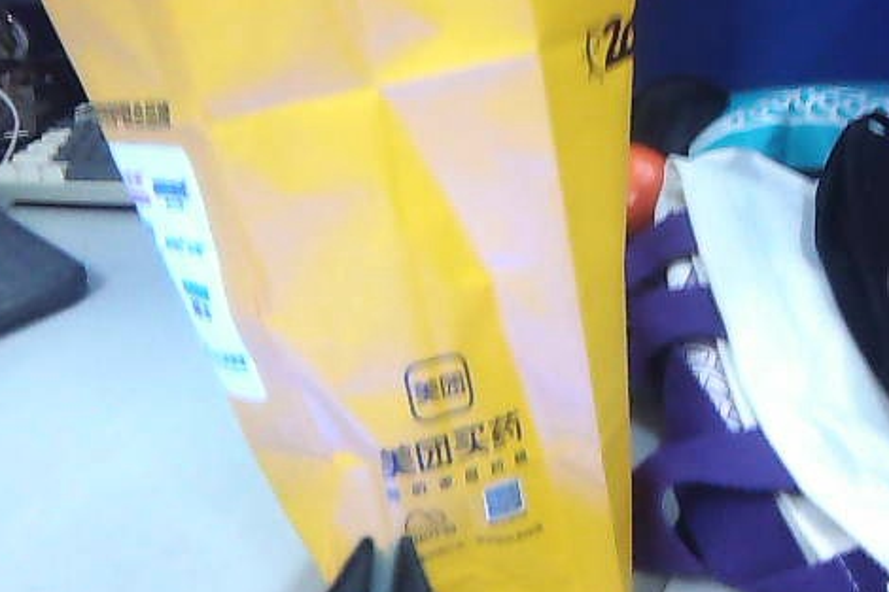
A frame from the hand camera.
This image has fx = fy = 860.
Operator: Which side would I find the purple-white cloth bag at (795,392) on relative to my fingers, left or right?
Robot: right
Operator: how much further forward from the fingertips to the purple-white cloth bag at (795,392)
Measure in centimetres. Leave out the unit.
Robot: 19.6
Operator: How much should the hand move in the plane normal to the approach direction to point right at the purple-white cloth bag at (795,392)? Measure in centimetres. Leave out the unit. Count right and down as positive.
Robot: (13.6, 15.5)
